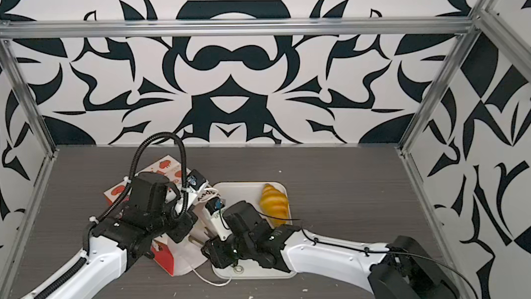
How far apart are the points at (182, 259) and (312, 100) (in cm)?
62.9
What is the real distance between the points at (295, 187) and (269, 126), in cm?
23.1
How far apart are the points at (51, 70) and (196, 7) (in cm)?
44.9
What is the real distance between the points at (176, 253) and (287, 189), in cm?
37.4
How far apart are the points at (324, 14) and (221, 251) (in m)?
0.642
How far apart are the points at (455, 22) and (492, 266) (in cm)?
60.8
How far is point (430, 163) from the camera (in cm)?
112.8
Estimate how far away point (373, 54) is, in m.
1.030
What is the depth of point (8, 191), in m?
1.014
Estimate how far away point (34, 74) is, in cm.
106.5
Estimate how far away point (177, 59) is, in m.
1.045
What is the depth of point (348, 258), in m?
0.554
